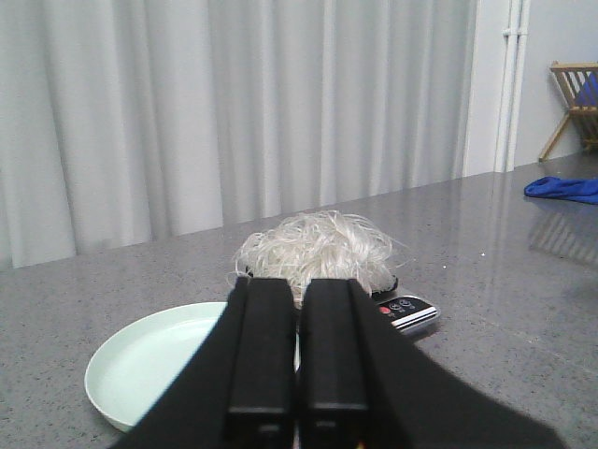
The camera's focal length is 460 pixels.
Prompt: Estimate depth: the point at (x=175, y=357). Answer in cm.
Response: Depth: 43.2 cm.

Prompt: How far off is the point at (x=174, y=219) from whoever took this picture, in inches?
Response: I'd estimate 31.8 in.

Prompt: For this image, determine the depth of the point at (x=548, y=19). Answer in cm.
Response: Close to 120.0 cm.

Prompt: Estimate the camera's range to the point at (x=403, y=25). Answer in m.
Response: I'd estimate 0.974 m.

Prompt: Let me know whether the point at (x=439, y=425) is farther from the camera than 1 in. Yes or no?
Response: Yes.

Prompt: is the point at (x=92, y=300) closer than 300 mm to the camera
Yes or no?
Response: No.

